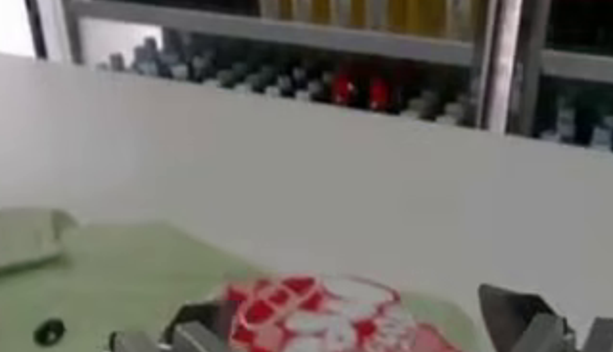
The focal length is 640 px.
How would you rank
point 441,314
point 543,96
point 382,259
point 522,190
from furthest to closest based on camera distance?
point 543,96 > point 522,190 > point 382,259 > point 441,314

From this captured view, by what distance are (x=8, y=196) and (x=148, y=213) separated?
0.388ft

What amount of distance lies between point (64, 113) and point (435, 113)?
764 mm

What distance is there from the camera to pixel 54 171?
0.531m

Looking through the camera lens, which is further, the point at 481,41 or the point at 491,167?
the point at 481,41

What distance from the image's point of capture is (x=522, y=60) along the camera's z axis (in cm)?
99.3

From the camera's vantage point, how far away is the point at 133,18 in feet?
4.431

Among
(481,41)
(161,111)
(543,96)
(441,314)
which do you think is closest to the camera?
(441,314)

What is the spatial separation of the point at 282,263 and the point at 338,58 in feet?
3.439

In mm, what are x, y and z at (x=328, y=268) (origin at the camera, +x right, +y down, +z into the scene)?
(14, 58, 400)

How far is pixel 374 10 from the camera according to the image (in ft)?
3.668

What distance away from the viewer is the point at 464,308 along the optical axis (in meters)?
0.361

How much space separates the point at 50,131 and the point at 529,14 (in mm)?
678

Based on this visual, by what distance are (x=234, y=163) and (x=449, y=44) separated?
2.102 feet

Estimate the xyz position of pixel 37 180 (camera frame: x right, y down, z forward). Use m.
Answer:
(-0.213, 0.004, 0.519)

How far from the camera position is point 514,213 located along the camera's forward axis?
1.465 feet

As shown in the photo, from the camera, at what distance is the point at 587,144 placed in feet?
3.572

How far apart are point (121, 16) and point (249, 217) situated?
1038 mm

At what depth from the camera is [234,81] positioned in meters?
1.398

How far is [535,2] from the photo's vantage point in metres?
0.982

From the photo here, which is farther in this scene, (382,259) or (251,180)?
(251,180)

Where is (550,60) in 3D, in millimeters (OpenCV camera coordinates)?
(393, -186, 996)

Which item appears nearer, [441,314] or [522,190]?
[441,314]
